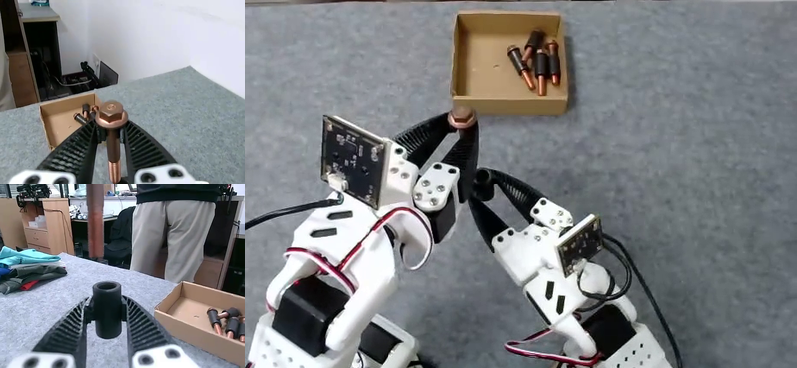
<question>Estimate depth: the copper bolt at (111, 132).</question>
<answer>Estimated at 12.3 centimeters.</answer>
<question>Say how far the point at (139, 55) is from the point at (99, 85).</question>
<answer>Approximately 66.7 centimeters.</answer>
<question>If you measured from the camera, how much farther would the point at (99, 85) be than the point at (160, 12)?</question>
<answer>Around 81.3 centimeters, I think.</answer>
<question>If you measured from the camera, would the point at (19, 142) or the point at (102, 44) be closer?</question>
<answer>The point at (19, 142) is closest.</answer>
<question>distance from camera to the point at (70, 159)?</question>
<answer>I'd estimate 8.8 centimeters.</answer>
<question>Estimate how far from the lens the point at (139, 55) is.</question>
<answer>108.1 centimeters from the camera.</answer>
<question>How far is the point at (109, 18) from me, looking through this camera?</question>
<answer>128.6 centimeters, roughly.</answer>
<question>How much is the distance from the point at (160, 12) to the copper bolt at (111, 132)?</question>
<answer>Best guess: 84.6 centimeters.</answer>
